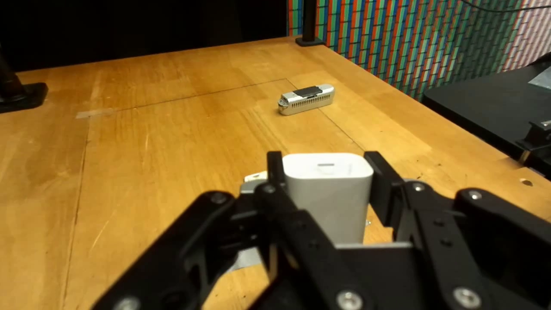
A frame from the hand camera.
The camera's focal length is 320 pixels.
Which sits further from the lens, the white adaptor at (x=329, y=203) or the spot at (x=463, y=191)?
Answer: white adaptor at (x=329, y=203)
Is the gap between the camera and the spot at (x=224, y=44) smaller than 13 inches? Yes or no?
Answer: No.
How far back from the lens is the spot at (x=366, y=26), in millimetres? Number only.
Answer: 970
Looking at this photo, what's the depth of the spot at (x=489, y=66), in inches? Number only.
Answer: 50
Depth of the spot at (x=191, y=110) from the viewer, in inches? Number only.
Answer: 18
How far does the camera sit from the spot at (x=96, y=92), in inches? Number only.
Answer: 20
